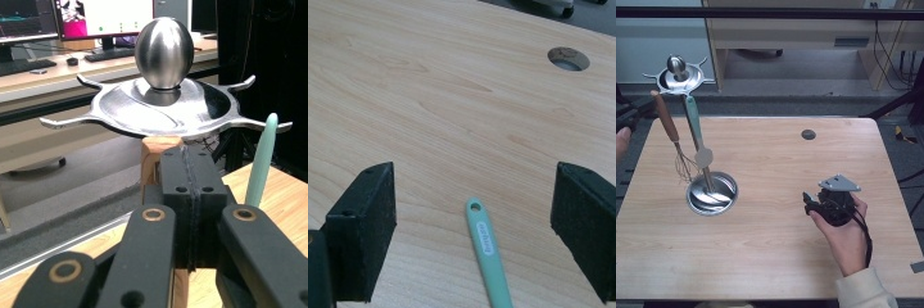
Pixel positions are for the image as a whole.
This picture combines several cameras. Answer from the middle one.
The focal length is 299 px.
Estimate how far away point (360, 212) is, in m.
0.071
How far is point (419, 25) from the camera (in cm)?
37.6
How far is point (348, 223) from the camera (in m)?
0.069
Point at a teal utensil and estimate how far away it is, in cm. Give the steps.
Position in the image: (492, 263)
Edge pixels: (480, 267), (501, 261)
Apparent span = √((501 - 480)² + (267 - 261)²) = 22 px
True span ≈ 1.4 cm
Distance from the camera = focal length · true span / apparent span = 299 · 1.4 / 22 = 19.0 cm
